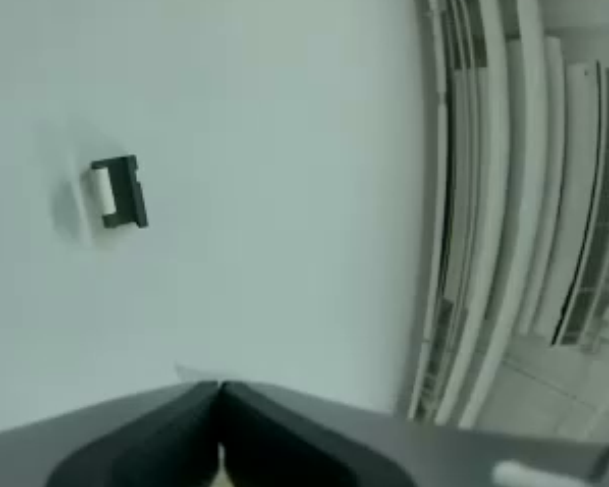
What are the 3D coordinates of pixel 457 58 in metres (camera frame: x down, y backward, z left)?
(-0.869, -1.369, -0.787)

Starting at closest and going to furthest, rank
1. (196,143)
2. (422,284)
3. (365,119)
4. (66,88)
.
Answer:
(66,88), (196,143), (365,119), (422,284)

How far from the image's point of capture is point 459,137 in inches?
58.35

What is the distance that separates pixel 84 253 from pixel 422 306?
5.448 feet

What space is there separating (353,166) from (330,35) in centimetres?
47.4

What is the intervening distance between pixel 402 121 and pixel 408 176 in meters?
0.243

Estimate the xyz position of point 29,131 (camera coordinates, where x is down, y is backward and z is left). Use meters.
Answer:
(-0.262, -0.488, 0.609)

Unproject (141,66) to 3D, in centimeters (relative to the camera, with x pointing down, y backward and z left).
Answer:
(-45.1, -62.2, 38.3)

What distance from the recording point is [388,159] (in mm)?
1287

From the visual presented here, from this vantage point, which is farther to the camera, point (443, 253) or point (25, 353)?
point (443, 253)

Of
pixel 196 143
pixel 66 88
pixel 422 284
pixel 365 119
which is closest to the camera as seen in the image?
pixel 66 88

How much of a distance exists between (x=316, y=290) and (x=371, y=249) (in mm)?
323

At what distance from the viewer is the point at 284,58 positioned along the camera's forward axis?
0.877 m

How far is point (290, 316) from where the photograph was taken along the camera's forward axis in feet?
3.691

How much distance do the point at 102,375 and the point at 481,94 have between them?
1.865m

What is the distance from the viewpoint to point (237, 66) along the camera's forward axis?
0.785 metres

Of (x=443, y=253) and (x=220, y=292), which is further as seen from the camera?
(x=443, y=253)

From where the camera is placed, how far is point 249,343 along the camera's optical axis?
1032 mm

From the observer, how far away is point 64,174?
56.4 centimetres

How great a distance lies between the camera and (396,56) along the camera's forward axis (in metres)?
1.213

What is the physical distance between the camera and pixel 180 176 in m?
0.752

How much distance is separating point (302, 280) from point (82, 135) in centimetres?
84.5

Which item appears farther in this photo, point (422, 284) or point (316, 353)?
point (422, 284)
